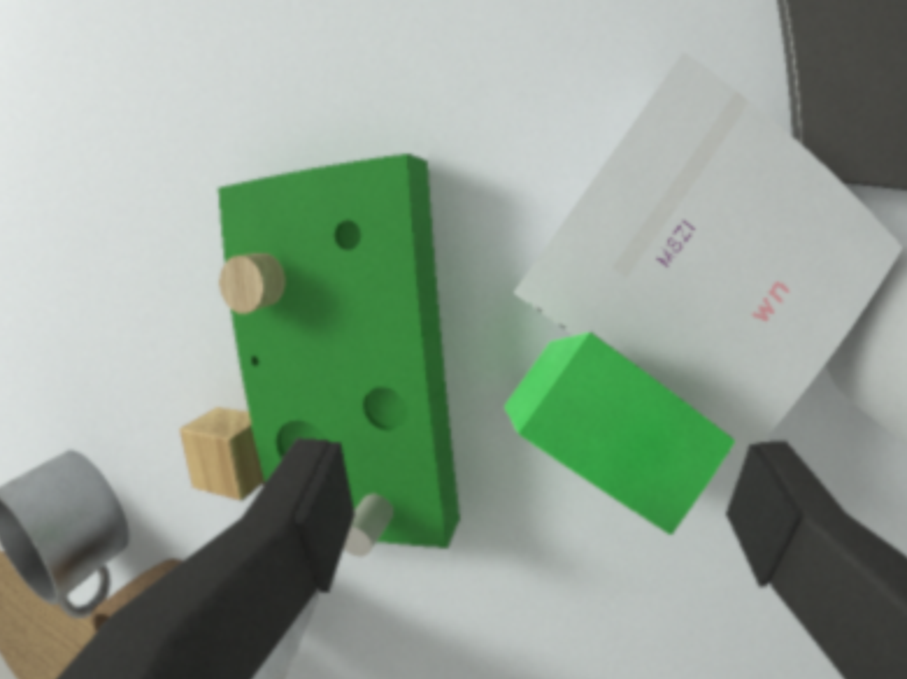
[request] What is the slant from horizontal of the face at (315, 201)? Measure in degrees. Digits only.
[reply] 0
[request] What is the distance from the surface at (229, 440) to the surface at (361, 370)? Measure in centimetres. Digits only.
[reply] 7.5
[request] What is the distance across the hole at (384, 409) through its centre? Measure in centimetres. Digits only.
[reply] 1.8
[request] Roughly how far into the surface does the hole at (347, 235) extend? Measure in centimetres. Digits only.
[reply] 0.5
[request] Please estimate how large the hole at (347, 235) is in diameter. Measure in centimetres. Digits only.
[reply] 1.1
